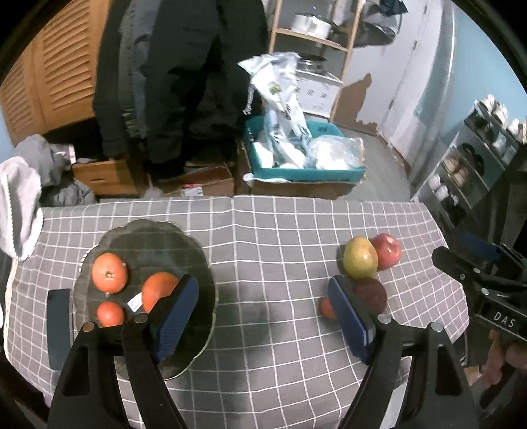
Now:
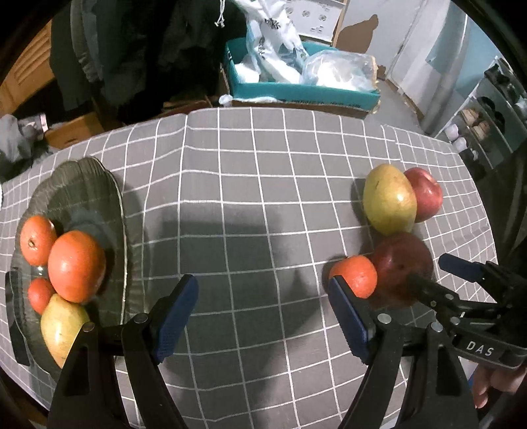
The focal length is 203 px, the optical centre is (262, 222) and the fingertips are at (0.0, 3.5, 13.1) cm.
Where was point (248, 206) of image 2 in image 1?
[275, 264]
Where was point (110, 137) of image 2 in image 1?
[171, 203]
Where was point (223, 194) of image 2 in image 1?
[260, 257]
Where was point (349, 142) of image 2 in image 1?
[337, 219]
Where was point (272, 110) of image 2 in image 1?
[288, 199]
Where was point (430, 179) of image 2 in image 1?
[391, 241]
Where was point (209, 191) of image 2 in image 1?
[252, 255]
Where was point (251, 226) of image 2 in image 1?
[277, 276]
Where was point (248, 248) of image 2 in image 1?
[276, 289]
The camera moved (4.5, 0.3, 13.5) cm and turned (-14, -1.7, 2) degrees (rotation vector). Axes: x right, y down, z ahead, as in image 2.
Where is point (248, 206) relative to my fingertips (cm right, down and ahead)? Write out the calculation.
Same point in image 1: (275, 264)
Lens distortion: small
Without the rotation = (275, 264) rotated by (14, 1.7, -2) degrees = (281, 213)
Disparity in x = 281 - 248 = 33 px
Pixels from centre = 281 - 262 = 19 px
Depth = (focal length × move right - pixels from centre × move ahead) / disparity = (203 × 4.5 - 19 × 13.5) / 33 = (913.5 - 256.5) / 33 = 657 / 33 = 19.9 cm
Right of the camera = (x - centre x) × depth / focal length = (248 - 262) × 19.9 / 203 = -1.4 cm
Down from the camera = (y - centre y) × depth / focal length = (206 - 222) × 19.9 / 203 = -1.6 cm
Offset = (right, down, depth) - fingertips = (-1.4, -1.6, 19.9) - (0.0, 3.5, 13.1) = (-1.4, -5.1, 6.8) cm
If I closed now, would that point be between the fingertips? no
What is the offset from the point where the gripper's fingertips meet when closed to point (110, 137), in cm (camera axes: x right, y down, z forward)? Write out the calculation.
Same point in image 1: (171, 203)
Lens distortion: too large to triangulate
Depth ≈ 19.8 cm
Right of the camera ≈ -20.6 cm
Down from the camera ≈ -11.6 cm
Offset = (right, down, depth) - fingertips = (-20.6, -11.6, 19.8) - (0.0, 3.5, 13.1) = (-20.6, -15.1, 6.7) cm
If I closed now, would that point be between the fingertips? no
